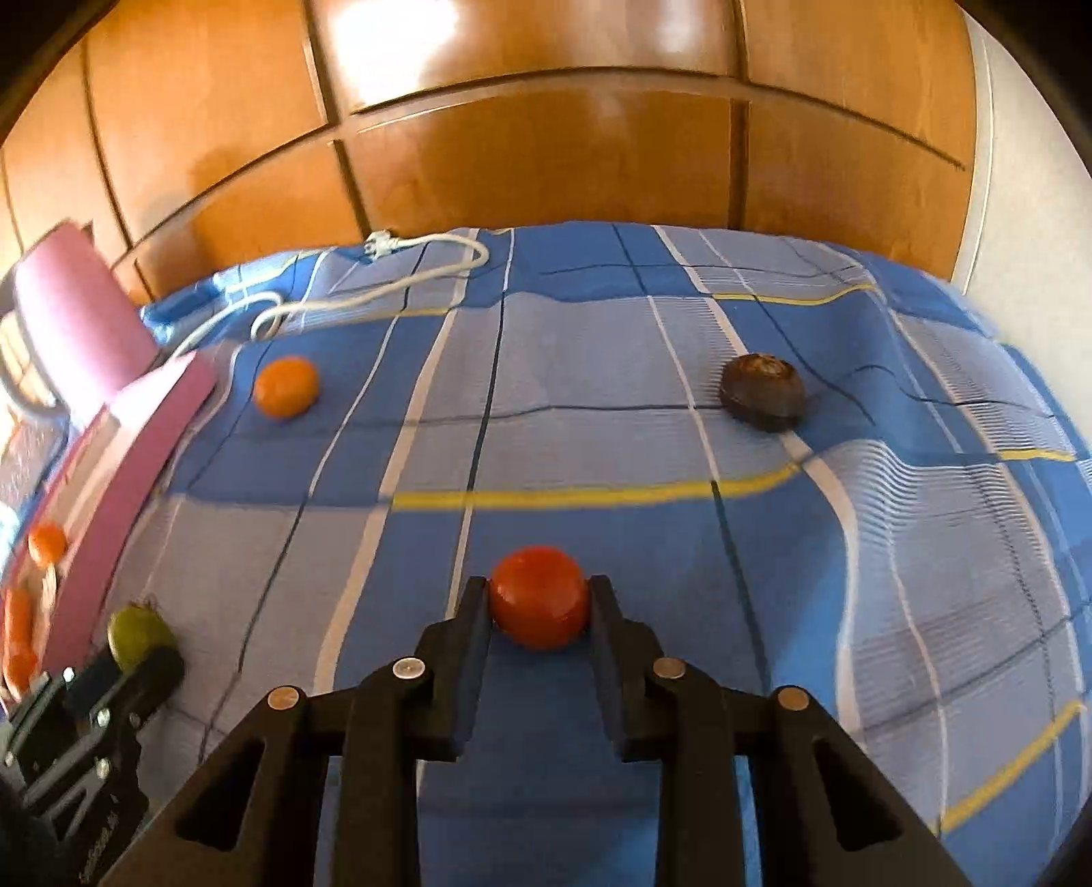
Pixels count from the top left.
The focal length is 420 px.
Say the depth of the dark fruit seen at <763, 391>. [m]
0.157 meters

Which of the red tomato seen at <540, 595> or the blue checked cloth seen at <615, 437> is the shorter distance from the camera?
The red tomato

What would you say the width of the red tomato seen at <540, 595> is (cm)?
2.7 centimeters

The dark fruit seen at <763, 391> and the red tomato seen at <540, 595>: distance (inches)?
5.0 inches

